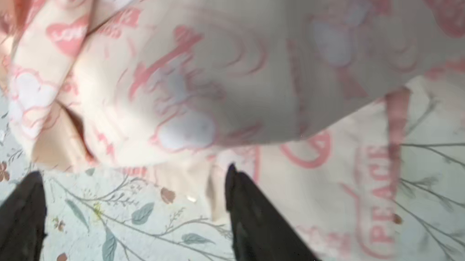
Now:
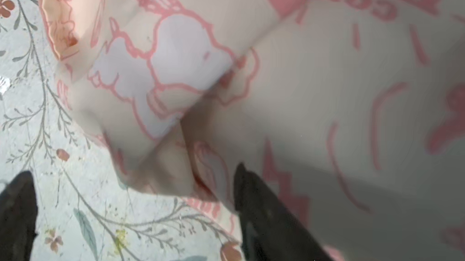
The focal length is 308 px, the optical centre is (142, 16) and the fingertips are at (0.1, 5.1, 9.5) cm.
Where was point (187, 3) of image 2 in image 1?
[24, 66]
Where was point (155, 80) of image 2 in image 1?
[22, 109]
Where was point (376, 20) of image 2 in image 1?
[113, 39]
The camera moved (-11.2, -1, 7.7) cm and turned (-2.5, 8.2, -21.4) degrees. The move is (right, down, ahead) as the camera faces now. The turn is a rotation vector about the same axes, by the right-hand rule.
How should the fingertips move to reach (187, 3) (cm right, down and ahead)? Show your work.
In image 1: (24, 66)
Lens distortion: small
Without the rotation = (24, 66) rotated by (2.5, -8.2, 21.4) degrees = (-37, -2)
Parallax in x = -37 - 187 = -224 px
Pixels from centre = -37 - 142 = -179 px
Depth = (focal length * move right - pixels from centre * move ahead) / parallax = (308 * (-11.2) - (-179) * 7.7) / (-224) = (-3449.6 - (-1378.3)) / (-224) = -2071.3 / (-224) = 9.2 cm
Right of the camera = (x - centre x) * depth / focal length = (187 - 142) * 9.2 / 308 = 1.3 cm
Down from the camera = (y - centre y) * depth / focal length = (3 - 16) * 9.2 / 308 = -0.4 cm
Offset = (right, down, depth) - fingertips = (1.3, -0.4, 9.2) - (0.1, 5.1, 9.5) = (1.2, -5.5, -0.3) cm
Between the fingers? no
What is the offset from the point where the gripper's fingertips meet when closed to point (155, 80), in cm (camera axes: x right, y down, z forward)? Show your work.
In image 1: (22, 109)
Lens distortion: small
Without the rotation = (22, 109) rotated by (2.5, -8.2, 21.4) degrees = (-56, 40)
Parallax in x = -56 - 155 = -211 px
Pixels from centre = -56 - 142 = -198 px
Depth = (focal length * move right - pixels from centre * move ahead) / parallax = (308 * (-11.2) - (-198) * 7.7) / (-211) = (-3449.6 - (-1524.6)) / (-211) = -1925 / (-211) = 9.1 cm
Right of the camera = (x - centre x) * depth / focal length = (155 - 142) * 9.1 / 308 = 0.4 cm
Down from the camera = (y - centre y) * depth / focal length = (80 - 16) * 9.1 / 308 = 1.9 cm
Offset = (right, down, depth) - fingertips = (0.4, 1.9, 9.1) - (0.1, 5.1, 9.5) = (0.3, -3.2, -0.4) cm
Between the fingers? no
